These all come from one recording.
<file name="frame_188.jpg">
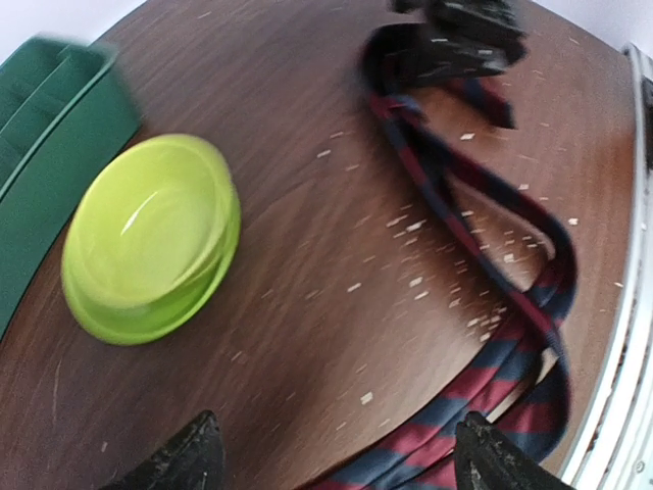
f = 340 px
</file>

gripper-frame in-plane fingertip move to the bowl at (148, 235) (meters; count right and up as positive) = (-0.14, +0.01)
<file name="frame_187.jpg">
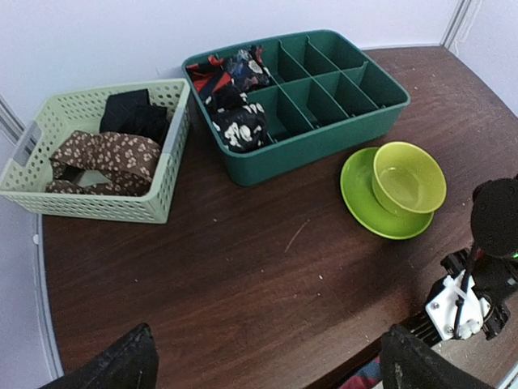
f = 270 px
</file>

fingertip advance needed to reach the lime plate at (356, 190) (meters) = 0.28
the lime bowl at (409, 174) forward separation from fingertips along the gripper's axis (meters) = 0.30
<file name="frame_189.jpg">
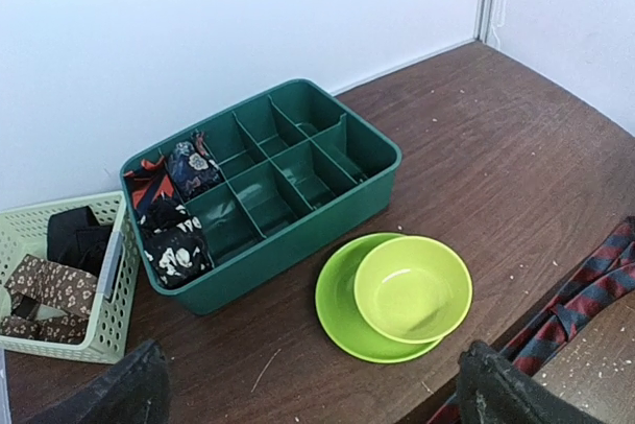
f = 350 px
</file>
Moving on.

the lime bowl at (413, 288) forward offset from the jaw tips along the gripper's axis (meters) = 0.21
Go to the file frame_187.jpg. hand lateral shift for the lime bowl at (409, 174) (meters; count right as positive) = +0.21
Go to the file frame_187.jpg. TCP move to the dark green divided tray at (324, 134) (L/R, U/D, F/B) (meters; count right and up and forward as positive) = (+0.07, +0.03, +0.27)
